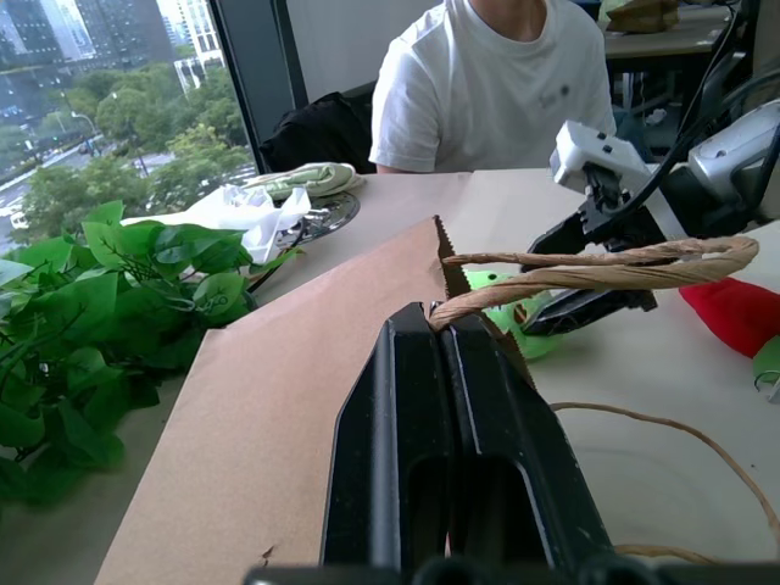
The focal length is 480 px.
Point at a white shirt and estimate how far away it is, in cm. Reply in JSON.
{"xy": [469, 98], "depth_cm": 82.5}
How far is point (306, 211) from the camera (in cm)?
58.0
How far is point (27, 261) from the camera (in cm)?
36.9
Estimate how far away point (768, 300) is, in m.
0.298
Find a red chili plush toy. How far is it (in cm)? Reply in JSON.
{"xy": [740, 311], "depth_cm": 29.8}
